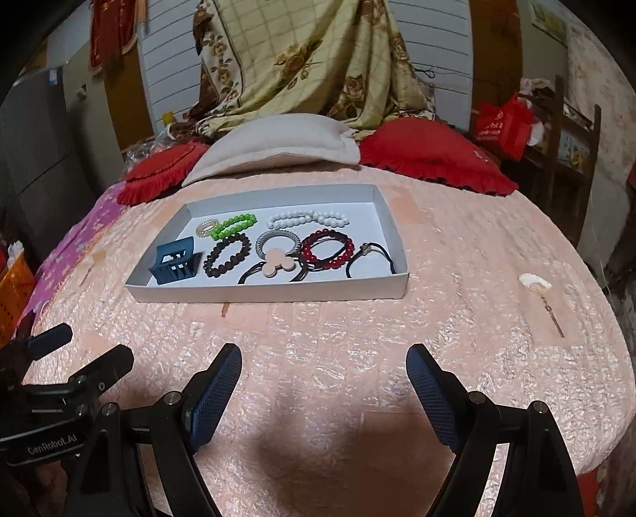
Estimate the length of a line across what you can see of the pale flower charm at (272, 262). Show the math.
Actual size ≈ 3.1 cm
Edge pixels: (263, 266), (289, 257)
Size in pixels = √((289 − 263)² + (266 − 257)²) = 28 px
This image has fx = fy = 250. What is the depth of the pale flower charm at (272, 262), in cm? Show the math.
Distance from the camera = focal length × actual size / size in pixels = 250 × 3.1 / 28 = 27.7 cm
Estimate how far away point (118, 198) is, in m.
0.582
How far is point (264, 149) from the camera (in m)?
0.466
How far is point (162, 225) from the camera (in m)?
0.393
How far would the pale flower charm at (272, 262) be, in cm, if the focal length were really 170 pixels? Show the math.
Distance from the camera = focal length × actual size / size in pixels = 170 × 3.1 / 28 = 18.8 cm
